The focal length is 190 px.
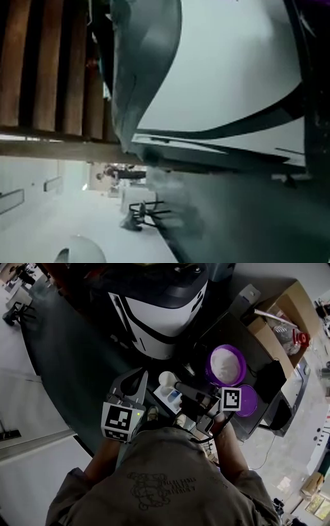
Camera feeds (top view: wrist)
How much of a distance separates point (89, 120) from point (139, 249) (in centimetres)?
191.0

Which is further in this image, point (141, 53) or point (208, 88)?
point (208, 88)

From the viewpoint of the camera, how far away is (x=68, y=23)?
140.0 cm

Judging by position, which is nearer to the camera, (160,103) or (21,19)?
(160,103)

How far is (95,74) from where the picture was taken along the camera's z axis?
1.63 m

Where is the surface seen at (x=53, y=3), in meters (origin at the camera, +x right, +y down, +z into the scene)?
(-0.718, -1.028, 1.222)

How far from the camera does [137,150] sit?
2.395 feet

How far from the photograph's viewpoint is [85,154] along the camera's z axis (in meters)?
1.41

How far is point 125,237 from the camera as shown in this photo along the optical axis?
266.3cm

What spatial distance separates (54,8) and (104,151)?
117.1cm

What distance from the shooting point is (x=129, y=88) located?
45.1 cm

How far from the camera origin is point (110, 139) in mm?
1729

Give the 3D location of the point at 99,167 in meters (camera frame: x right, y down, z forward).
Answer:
(-1.463, 0.818, 4.243)

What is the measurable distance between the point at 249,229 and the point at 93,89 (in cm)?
162.2

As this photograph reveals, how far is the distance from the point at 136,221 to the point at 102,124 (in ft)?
7.22

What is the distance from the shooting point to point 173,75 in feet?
1.30

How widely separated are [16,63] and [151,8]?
97.0 centimetres

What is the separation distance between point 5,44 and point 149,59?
1.08 meters

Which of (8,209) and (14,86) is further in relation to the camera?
(8,209)

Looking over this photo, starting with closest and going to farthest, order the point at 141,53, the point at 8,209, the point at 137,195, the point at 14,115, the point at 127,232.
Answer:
the point at 141,53 → the point at 14,115 → the point at 8,209 → the point at 127,232 → the point at 137,195

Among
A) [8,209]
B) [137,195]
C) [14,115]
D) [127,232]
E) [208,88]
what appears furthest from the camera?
[137,195]

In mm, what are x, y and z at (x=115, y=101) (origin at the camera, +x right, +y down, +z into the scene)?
(-133, -88, 551)

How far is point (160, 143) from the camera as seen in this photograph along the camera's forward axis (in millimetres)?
646
